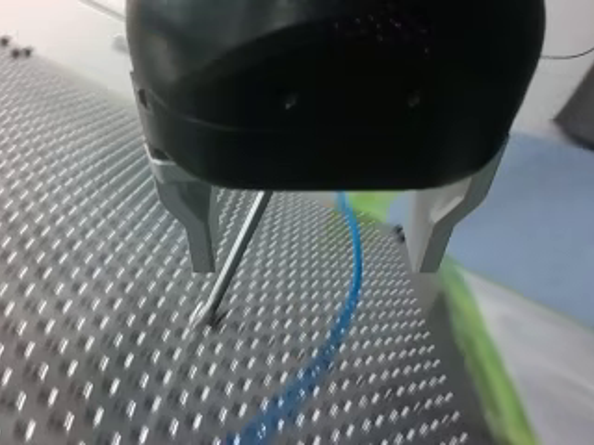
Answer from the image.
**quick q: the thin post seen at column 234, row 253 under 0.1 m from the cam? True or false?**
false

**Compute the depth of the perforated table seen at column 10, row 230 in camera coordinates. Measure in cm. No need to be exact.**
32 cm

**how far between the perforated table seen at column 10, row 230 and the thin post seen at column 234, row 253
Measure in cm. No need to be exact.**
13 cm

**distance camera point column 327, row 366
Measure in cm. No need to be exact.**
35 cm

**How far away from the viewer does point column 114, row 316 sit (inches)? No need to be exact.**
11 in

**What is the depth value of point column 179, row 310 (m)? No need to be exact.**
0.32 m

